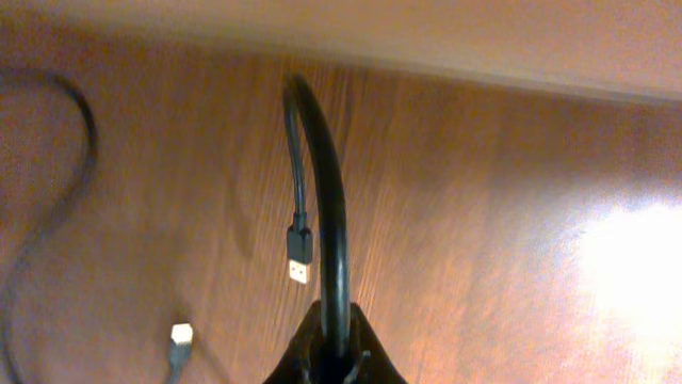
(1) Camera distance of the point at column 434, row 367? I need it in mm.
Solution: 256 mm
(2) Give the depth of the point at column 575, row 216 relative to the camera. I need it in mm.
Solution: 247 mm
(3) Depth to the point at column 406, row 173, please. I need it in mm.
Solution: 265 mm
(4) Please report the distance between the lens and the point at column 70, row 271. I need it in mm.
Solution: 302 mm
